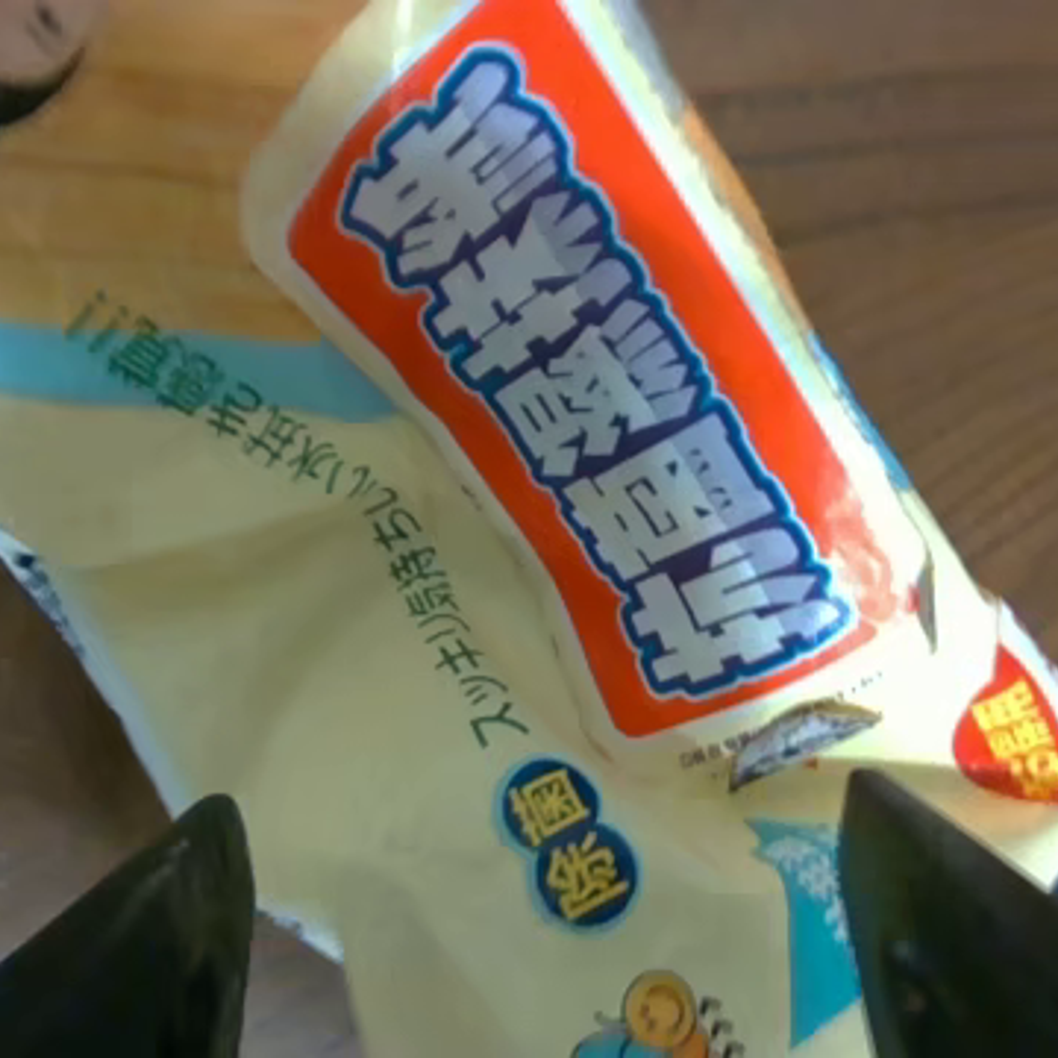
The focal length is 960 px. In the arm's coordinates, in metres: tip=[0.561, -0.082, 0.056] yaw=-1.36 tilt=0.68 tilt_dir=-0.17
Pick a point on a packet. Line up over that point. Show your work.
Packet: at (430, 677)
Where the gripper would land: (469, 846)
Offset right in the image ≈ -0.005 m
Offset up in the image ≈ 0.020 m
Image right, in the arm's axes = (cos(yaw), sin(yaw)) = (cos(-1.36), sin(-1.36)) = (0.209, -0.978)
Image up, in the arm's axes = (-sin(yaw), cos(yaw)) = (0.978, 0.209)
Move = offset right × image right + offset up × image up = -0.005 × (0.209, -0.978) + 0.020 × (0.978, 0.209) = (0.019, 0.009) m
Goal = tip + move = (0.561, -0.082) + (0.019, 0.009) = (0.580, -0.073) m
Length of the move = √(0.019² + 0.009²) = 0.021 m
Lined up to begin with (within 0.02 m)? 0.021 ≥ 0.02, so no
